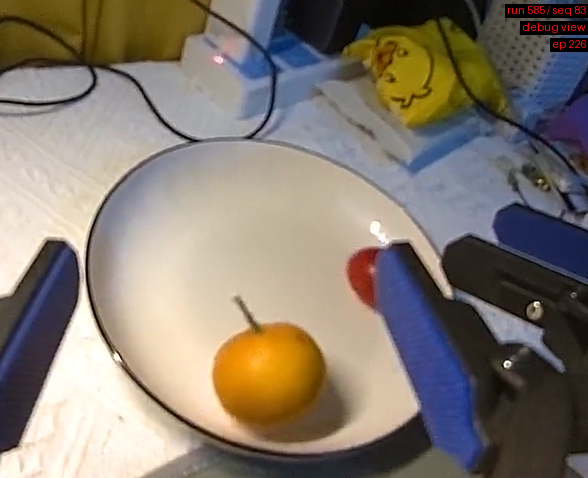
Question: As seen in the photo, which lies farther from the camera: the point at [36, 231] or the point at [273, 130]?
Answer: the point at [273, 130]

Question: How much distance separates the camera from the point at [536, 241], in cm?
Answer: 20.2 cm

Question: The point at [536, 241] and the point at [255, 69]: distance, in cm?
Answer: 22.6 cm

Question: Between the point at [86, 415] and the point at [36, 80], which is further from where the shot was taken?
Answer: the point at [36, 80]

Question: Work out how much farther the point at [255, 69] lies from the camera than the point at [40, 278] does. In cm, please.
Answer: 25.2 cm

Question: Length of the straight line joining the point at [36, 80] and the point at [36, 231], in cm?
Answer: 13.1 cm

